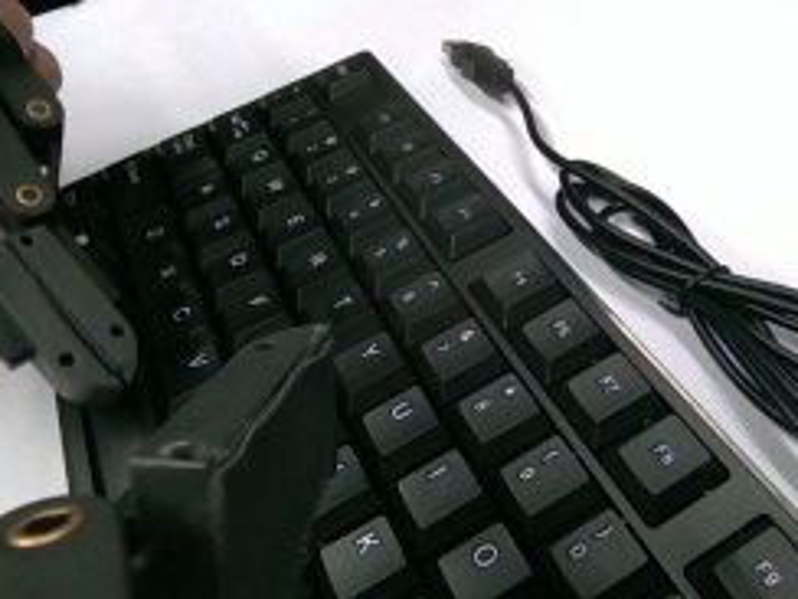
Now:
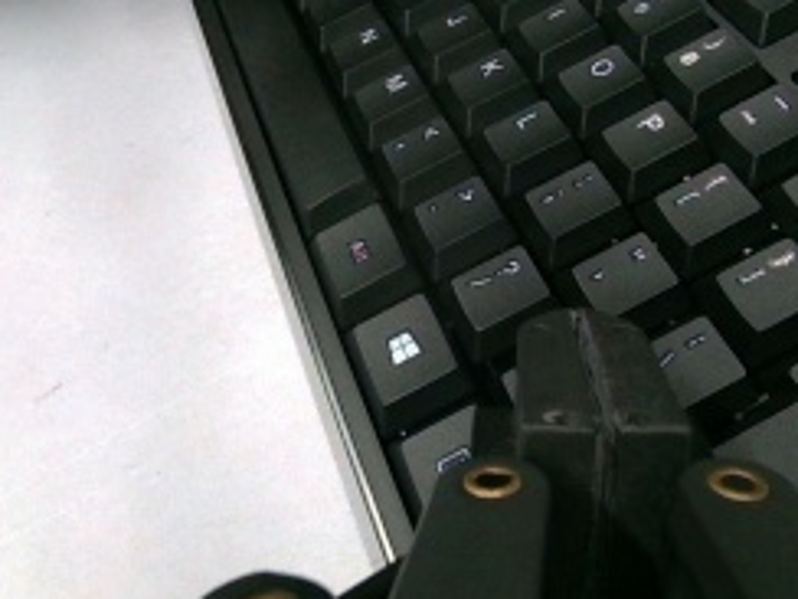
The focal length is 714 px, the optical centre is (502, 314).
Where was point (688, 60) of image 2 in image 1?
[576, 553]
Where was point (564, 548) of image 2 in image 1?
on the gripper
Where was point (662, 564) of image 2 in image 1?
on the gripper
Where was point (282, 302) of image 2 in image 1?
out of view
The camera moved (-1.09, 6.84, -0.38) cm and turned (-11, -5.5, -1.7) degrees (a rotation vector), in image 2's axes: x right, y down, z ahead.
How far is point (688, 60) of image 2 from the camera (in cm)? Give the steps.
In image 1: (576, 553)
Lens distortion: small
With the camera's turn undone = (576, 553) rotated by (11, 5.5, 1.7) degrees = (637, 413)
Parallax in y = 413 - 60 = 353 px
Pixels from centre = 413 - 314 = 99 px
Depth = (focal length · move down - pixels from centre · move ahead) / parallax = (714 · 6.84 - 99 · (-0.38)) / 353 = (4883.76 - (-37.62)) / 353 = 4921.38 / 353 = 13.9 cm
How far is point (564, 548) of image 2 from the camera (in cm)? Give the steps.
In image 1: it moves with the camera, so can't triangulate
Depth by eye ≈ 7.3 cm
